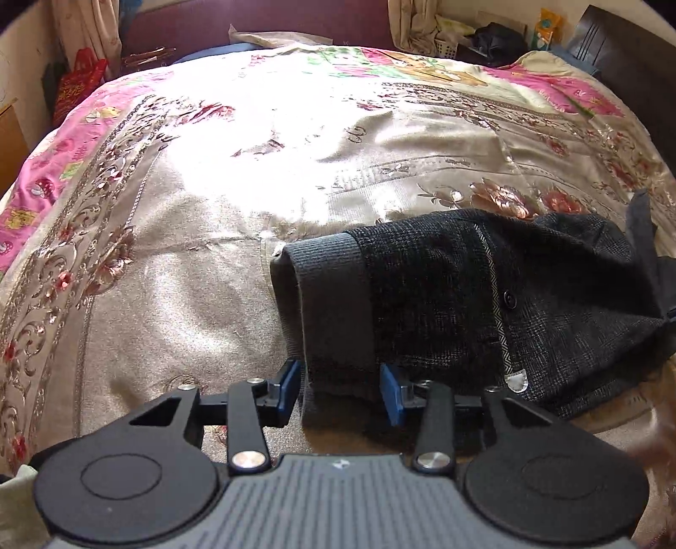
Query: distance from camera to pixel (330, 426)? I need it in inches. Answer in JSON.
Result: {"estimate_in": 7.1}
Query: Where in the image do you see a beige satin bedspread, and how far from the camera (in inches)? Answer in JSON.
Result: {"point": [190, 253], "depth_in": 9.3}
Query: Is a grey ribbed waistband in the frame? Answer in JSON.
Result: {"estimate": true}
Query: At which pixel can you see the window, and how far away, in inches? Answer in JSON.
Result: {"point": null, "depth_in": null}
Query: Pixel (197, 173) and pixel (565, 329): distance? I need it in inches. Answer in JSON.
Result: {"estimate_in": 14.9}
